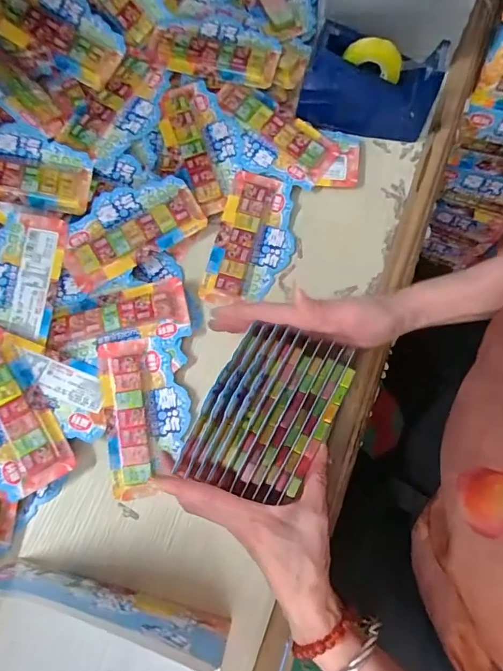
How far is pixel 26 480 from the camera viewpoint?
373 millimetres

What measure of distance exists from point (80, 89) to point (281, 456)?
0.43 meters

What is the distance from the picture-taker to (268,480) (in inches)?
13.73

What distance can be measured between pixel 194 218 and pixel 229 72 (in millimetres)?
168

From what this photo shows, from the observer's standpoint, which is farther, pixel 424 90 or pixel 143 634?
pixel 424 90

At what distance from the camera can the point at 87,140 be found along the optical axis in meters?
0.44

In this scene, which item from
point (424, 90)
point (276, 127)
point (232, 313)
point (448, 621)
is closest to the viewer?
point (448, 621)

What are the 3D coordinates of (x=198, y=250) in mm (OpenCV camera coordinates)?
(-56, -90, 448)

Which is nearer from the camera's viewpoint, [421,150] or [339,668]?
[339,668]

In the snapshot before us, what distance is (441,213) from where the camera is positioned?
2.232 feet

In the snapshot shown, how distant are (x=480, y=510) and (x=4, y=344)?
409mm

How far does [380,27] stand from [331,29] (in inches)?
2.97

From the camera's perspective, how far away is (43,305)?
41.7cm

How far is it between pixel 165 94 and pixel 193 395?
0.33 meters

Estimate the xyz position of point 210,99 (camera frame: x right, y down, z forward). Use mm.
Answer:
(-45, -257, 461)

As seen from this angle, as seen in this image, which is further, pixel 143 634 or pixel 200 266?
pixel 200 266

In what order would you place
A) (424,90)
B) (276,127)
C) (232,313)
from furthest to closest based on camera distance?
(276,127) → (424,90) → (232,313)

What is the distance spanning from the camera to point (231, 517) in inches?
12.47

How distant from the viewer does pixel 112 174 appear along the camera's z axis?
1.475 feet

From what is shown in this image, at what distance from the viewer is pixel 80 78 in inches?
17.88

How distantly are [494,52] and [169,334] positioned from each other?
45.8 cm

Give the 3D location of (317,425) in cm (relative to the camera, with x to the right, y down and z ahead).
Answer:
(5.6, 7.7, 35.9)

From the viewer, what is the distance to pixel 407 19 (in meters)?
0.43
